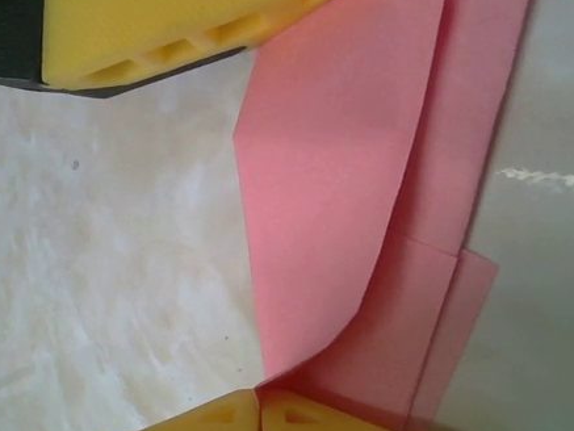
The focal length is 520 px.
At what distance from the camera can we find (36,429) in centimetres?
19.7

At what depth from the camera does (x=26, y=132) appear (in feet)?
0.665

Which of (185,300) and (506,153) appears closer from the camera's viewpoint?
(506,153)

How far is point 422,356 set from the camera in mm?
78

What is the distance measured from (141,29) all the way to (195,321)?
0.223 ft

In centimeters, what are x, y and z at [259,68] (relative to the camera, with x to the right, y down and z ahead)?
(-0.5, -2.8, 10.1)

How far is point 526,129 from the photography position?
0.222 feet

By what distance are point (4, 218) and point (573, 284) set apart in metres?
0.228

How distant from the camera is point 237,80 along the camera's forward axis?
10.9 centimetres

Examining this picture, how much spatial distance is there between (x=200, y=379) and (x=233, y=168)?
4.9 cm

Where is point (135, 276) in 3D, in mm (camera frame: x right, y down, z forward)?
(-42, 17, 140)

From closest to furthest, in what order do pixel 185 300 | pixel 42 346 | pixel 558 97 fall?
1. pixel 558 97
2. pixel 185 300
3. pixel 42 346

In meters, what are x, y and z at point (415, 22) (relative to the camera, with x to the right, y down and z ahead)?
(0.019, -0.028, 0.076)

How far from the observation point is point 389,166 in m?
0.079

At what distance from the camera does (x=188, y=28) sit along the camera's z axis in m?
0.078

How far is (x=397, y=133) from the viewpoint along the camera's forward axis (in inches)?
3.06

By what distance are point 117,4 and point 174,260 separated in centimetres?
6.5

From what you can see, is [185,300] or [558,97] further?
[185,300]

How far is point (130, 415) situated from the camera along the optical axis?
5.58 inches

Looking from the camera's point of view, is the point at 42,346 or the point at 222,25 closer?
the point at 222,25

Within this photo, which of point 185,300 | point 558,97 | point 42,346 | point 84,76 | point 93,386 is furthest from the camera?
point 42,346

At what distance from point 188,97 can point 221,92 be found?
1.3 centimetres

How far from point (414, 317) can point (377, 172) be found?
2.3 centimetres
